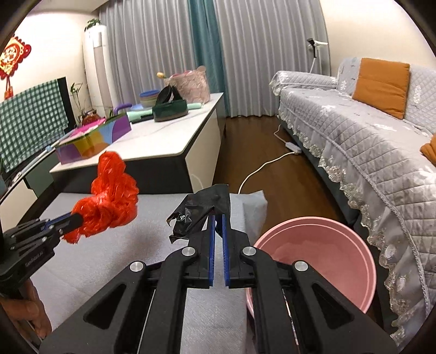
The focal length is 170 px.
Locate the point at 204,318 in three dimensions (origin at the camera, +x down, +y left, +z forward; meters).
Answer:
(0.174, 0.017, 0.155)

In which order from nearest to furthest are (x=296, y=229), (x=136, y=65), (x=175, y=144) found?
(x=296, y=229)
(x=175, y=144)
(x=136, y=65)

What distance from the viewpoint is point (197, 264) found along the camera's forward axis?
7.4 centimetres

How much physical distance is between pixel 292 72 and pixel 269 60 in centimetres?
54.8

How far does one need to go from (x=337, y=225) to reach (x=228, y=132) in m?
1.47

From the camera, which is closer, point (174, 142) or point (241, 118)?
point (174, 142)

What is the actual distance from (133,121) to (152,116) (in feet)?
0.36

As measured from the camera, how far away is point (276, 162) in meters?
1.05

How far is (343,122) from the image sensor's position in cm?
48.1

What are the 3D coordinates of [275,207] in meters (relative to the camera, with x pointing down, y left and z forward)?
(0.130, -0.261, 0.723)

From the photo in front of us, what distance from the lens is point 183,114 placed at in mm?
607

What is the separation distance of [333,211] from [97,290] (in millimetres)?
867

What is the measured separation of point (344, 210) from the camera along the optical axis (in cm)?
52.0

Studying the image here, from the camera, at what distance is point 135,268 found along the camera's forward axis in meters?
0.06

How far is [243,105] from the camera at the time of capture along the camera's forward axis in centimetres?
200.0

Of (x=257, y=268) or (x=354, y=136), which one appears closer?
(x=257, y=268)

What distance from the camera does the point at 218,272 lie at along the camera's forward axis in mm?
211
